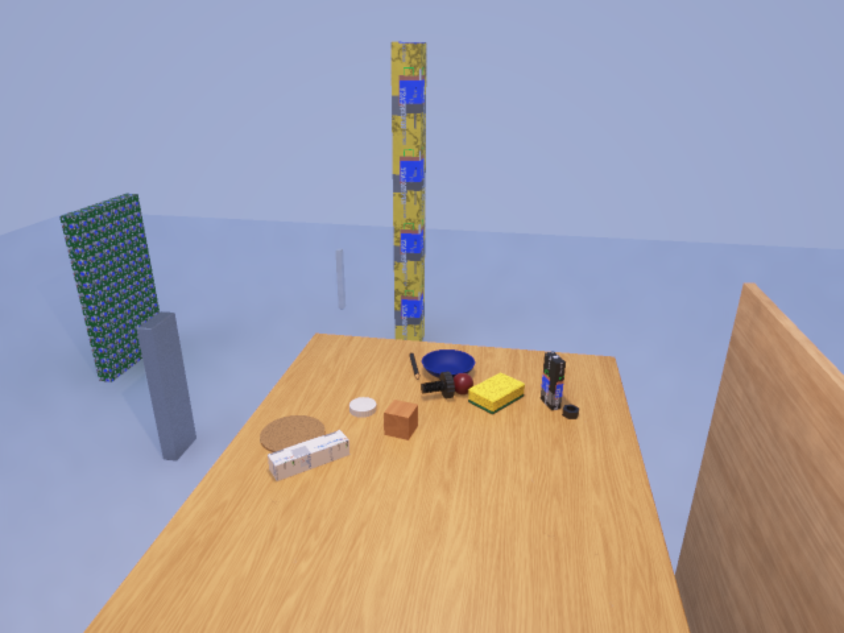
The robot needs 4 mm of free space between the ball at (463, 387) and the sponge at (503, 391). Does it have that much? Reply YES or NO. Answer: YES
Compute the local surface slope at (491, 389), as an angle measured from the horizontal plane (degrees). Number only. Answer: 0
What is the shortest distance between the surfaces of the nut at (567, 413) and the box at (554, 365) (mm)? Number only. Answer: 7
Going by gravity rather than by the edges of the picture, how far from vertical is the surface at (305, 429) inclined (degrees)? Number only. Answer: 90
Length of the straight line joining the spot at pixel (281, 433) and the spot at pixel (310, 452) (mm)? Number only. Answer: 109
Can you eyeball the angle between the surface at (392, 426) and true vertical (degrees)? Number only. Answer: 0
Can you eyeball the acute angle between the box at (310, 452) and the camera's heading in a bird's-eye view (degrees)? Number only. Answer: 57
